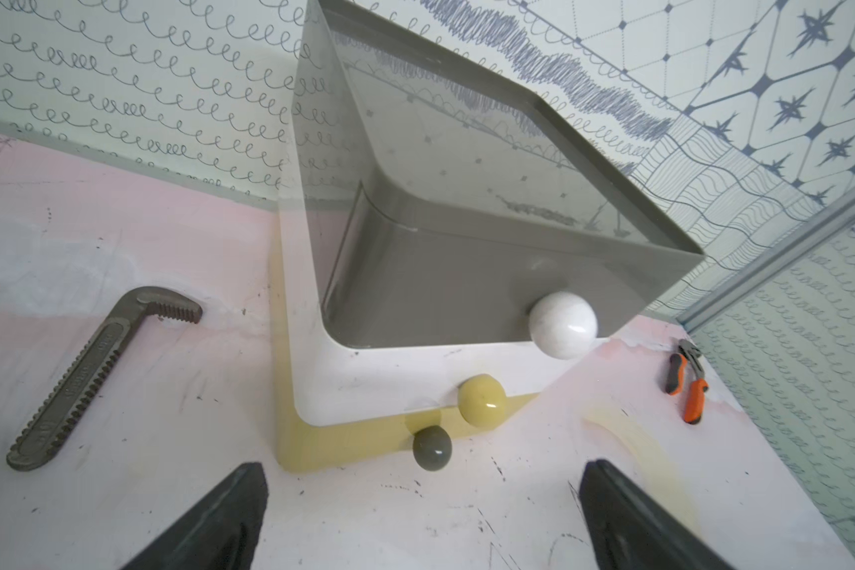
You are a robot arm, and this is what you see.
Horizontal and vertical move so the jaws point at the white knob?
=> 2.3 inches right and 0.4 inches up.
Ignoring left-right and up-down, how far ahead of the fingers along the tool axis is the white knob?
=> 2.3 inches.
